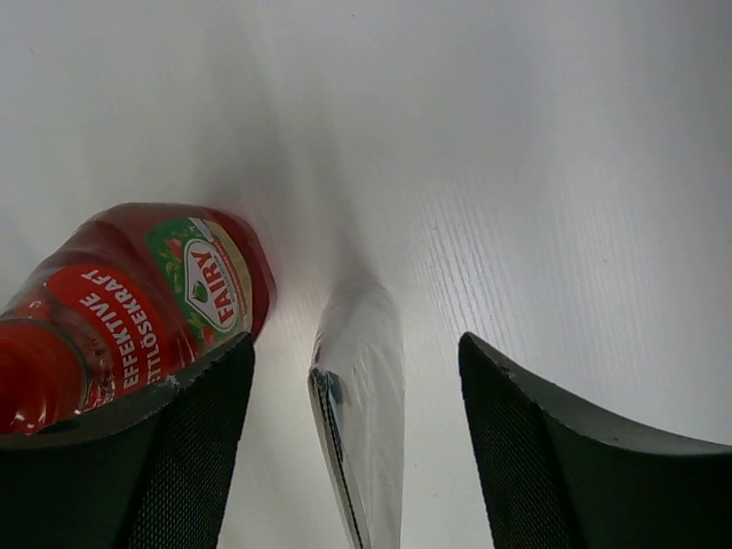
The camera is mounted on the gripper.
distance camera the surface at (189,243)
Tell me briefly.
The range from the camera to the surface at (189,243) is 19 cm.
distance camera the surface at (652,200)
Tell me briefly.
The range from the camera to the surface at (652,200) is 28 cm.
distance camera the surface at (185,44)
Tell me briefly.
The range from the camera to the surface at (185,44) is 26 cm.
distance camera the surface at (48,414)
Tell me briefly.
The range from the camera to the surface at (48,414) is 10 cm.
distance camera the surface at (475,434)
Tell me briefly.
The range from the camera to the surface at (475,434) is 13 cm.
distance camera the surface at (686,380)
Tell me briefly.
The range from the camera to the surface at (686,380) is 30 cm.
